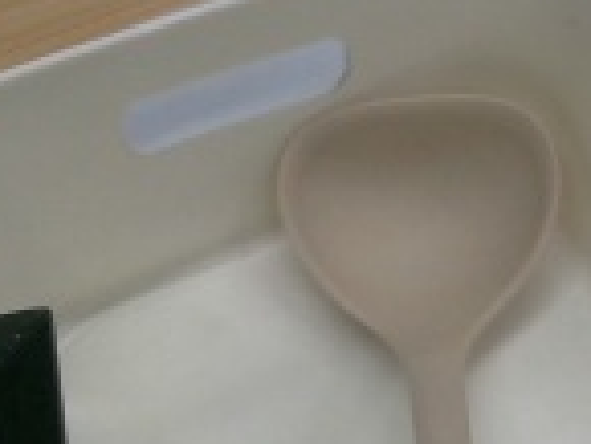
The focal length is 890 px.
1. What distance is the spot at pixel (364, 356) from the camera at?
0.274 metres
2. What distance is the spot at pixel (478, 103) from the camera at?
0.272 metres
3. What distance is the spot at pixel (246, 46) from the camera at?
0.249 metres
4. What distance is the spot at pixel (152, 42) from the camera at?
0.236 metres
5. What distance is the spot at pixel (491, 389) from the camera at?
0.264 metres
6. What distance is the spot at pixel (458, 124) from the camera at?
0.275 metres
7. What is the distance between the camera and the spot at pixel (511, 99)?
0.280 metres
